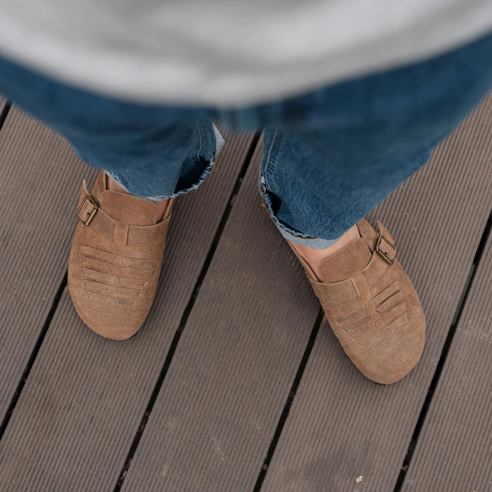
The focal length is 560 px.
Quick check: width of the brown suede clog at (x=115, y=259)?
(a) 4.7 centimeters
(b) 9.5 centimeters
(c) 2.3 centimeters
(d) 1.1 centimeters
(b)
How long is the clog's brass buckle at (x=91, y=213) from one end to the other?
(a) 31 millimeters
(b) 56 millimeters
(a)
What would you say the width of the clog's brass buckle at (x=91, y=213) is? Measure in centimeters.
1.9 centimeters
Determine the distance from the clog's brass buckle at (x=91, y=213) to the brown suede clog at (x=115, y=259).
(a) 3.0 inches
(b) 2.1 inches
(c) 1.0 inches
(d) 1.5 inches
(b)
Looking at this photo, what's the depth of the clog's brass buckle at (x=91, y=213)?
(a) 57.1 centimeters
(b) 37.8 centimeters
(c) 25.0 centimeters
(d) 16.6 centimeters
(a)
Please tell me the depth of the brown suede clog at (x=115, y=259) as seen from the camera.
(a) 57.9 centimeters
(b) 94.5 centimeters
(a)
